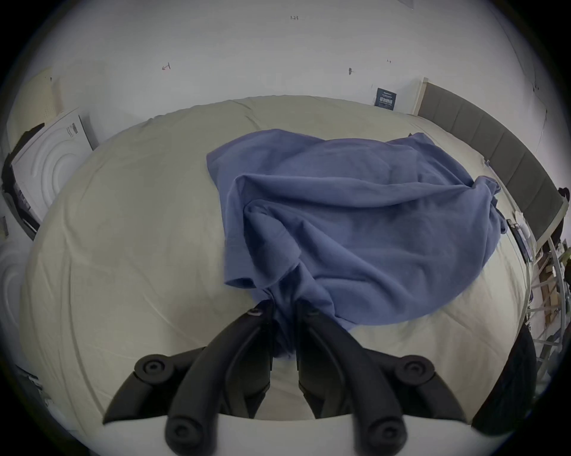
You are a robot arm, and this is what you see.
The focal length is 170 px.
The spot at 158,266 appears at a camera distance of 12.4 centimetres.
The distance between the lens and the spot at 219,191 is 17.8 centimetres.
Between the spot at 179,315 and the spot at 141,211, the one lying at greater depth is the spot at 141,211.
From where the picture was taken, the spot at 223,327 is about 10.2 centimetres away.
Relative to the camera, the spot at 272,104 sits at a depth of 48.2 centimetres.
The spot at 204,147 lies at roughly 25.6 centimetres from the camera.
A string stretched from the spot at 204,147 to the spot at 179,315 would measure 26.9 centimetres.
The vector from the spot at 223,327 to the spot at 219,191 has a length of 13.9 centimetres.
